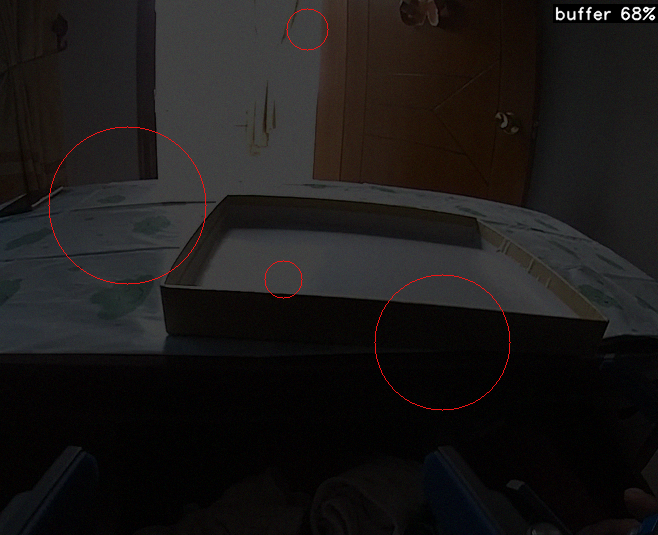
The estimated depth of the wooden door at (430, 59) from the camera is 111.4 cm.
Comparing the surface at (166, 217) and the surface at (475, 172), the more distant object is the surface at (475, 172).
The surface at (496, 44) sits 93.0 cm from the camera.
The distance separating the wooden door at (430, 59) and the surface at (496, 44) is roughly 24.3 cm.
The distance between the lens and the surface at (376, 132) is 136.7 cm.
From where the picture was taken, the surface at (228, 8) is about 245.1 cm away.
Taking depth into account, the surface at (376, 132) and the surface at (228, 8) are 203.6 cm apart.
